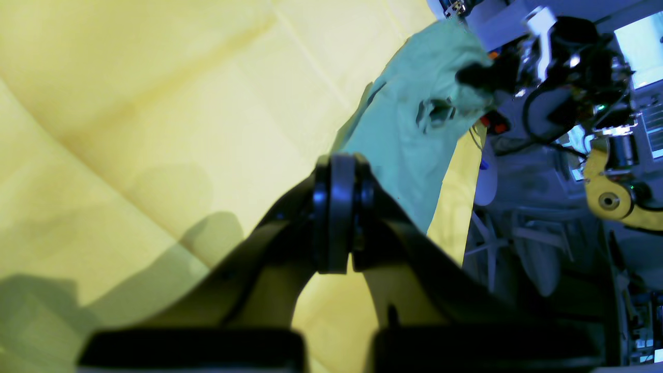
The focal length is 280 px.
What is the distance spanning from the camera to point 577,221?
2.043m

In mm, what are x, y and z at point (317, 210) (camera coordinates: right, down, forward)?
(-7, 7, 96)

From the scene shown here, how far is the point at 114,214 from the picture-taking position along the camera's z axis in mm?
155

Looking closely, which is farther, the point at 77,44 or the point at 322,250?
the point at 77,44

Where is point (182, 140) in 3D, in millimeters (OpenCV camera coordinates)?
(-104, -33, 190)

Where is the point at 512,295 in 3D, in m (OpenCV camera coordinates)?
(1.741, 1.044, 2.769)

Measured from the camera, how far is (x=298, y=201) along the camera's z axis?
9.4 centimetres

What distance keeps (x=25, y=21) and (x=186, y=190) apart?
0.121m

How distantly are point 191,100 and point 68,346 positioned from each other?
0.157 metres

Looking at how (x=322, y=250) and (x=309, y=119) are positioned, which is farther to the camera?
(x=309, y=119)

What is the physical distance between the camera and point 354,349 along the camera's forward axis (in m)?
0.239

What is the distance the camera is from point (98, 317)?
141 mm

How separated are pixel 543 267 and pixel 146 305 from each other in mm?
2507

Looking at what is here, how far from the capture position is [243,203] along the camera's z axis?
20.9 cm

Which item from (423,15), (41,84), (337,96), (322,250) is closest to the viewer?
(322,250)

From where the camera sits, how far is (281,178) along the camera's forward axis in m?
0.238

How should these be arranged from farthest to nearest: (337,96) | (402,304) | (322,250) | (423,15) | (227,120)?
1. (423,15)
2. (337,96)
3. (227,120)
4. (322,250)
5. (402,304)

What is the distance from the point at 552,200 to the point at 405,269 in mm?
2727

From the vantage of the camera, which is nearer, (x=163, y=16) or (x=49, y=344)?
(x=49, y=344)

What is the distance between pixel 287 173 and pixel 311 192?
5.91 inches

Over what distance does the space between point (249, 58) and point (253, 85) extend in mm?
26

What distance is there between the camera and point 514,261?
2863 mm

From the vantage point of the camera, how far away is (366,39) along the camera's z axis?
39.7 centimetres
